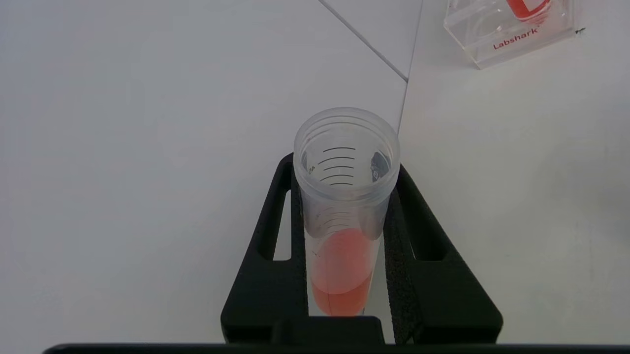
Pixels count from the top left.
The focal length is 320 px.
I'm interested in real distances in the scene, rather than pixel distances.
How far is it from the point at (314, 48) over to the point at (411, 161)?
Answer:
163 millimeters.
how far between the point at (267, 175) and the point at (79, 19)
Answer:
172 millimeters.
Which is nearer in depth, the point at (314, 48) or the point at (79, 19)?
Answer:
The point at (79, 19).
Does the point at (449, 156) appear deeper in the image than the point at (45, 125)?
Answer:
Yes.
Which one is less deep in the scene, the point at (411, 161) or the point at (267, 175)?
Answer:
The point at (267, 175).
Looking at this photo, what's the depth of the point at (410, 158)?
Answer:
364 millimeters.
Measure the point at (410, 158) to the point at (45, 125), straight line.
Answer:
325 millimeters.
